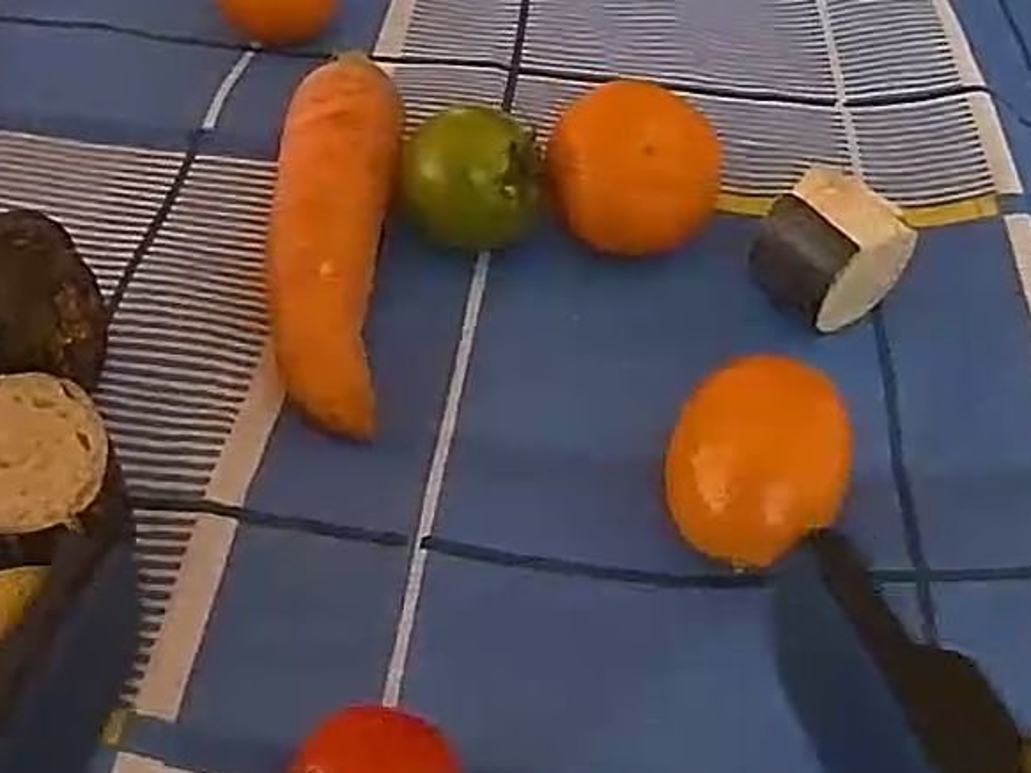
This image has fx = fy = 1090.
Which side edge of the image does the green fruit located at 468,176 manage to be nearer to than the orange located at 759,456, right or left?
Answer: left
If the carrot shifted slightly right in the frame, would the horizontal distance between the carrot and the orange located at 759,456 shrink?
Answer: yes
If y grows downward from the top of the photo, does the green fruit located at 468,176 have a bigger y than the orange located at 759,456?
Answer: no
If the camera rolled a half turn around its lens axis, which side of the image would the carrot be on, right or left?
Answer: right
